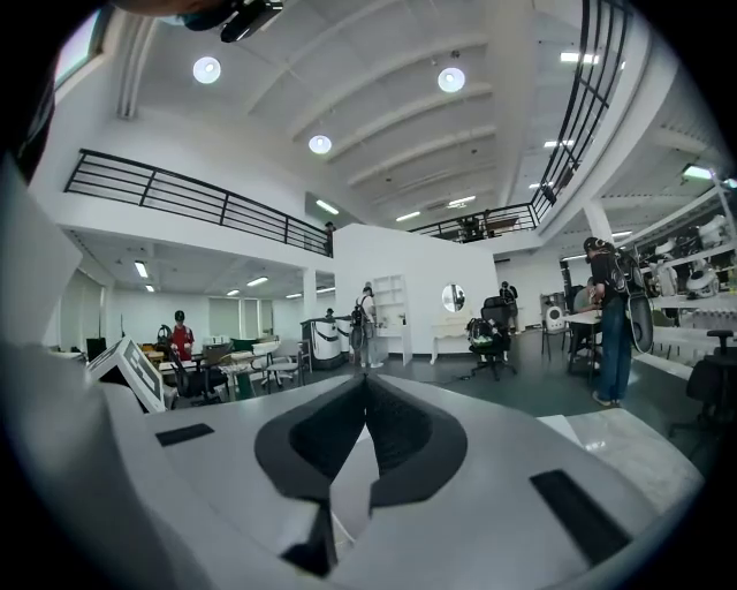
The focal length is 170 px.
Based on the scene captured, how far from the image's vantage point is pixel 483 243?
155.77 inches

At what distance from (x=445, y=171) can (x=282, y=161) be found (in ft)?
16.984

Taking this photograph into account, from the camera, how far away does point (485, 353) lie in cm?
202.7

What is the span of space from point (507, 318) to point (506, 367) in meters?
0.743

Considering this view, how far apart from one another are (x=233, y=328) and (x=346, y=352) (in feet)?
18.175

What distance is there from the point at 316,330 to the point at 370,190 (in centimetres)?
551.0

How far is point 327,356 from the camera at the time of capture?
315.2 centimetres

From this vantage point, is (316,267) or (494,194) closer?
(316,267)

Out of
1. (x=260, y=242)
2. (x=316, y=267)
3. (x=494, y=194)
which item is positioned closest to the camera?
(x=260, y=242)

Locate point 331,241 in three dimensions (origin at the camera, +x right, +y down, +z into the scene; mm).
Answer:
(-1114, -1442, 4857)

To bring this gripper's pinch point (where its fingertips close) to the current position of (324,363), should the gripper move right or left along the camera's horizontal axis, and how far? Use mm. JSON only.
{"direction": "left", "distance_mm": 851}

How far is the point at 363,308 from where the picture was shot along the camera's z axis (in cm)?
317.6

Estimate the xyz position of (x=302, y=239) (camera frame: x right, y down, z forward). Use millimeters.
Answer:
(-1816, -1408, 4416)

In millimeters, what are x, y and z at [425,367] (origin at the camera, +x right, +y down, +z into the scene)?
(971, 1319, 2809)

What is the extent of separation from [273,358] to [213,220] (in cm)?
270.0

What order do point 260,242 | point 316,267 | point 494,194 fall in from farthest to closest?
1. point 494,194
2. point 316,267
3. point 260,242

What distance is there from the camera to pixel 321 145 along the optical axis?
9.995 ft

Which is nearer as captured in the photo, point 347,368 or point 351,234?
point 347,368

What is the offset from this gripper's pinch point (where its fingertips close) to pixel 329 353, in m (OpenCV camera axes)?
(-0.755, 1.137, 3.083)

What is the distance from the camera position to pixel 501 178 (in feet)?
14.906

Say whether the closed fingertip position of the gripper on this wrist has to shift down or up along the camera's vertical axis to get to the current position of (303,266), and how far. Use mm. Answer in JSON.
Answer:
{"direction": "up", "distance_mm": 612}

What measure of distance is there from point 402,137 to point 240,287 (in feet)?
22.440

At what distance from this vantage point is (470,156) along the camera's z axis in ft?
14.269

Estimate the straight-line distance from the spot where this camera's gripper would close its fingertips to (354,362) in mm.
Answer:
3617

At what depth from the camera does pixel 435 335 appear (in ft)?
10.062

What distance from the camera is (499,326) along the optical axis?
2184 mm

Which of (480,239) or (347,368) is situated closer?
(347,368)
